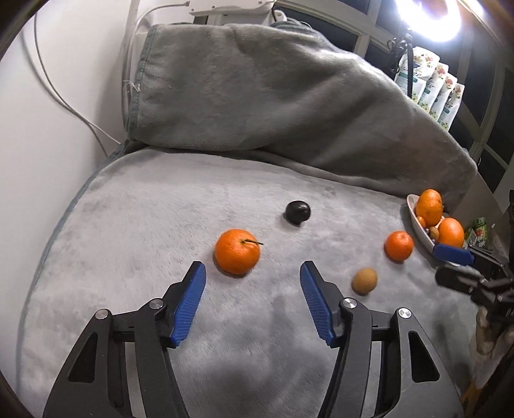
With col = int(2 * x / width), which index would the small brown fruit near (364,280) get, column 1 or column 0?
column 1
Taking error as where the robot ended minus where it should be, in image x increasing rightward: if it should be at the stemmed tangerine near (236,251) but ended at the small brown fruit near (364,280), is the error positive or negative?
positive
